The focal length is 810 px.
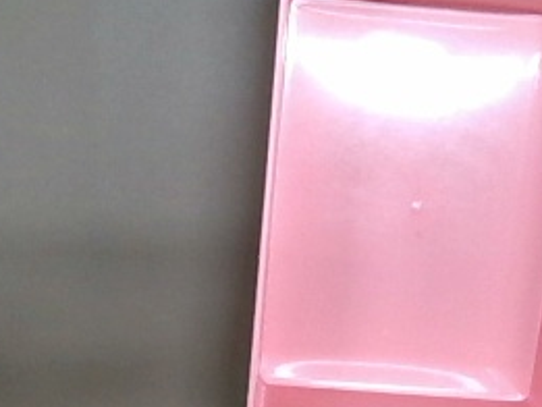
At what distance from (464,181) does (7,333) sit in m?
0.379

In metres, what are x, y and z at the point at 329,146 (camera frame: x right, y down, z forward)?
(0.044, -0.042, 0.623)

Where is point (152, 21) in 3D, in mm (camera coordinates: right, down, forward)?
(-88, -134, 611)

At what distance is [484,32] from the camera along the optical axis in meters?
0.618

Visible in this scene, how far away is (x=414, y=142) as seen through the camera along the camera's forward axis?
0.625 m

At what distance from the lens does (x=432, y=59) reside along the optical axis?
619 mm

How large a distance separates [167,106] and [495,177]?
25.7 centimetres

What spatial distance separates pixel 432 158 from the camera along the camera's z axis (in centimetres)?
62.6

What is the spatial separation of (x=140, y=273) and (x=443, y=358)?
0.826 ft

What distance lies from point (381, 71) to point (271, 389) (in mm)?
258

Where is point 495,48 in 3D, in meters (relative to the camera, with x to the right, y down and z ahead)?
(0.166, -0.114, 0.619)

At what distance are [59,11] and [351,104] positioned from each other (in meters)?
0.229

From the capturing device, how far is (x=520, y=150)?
0.628 metres

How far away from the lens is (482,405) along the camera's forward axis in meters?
0.631

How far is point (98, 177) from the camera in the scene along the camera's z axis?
62.1cm

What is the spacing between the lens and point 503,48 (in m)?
0.620

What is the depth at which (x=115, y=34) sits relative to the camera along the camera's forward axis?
611 millimetres

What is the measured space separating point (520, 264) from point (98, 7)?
0.378m
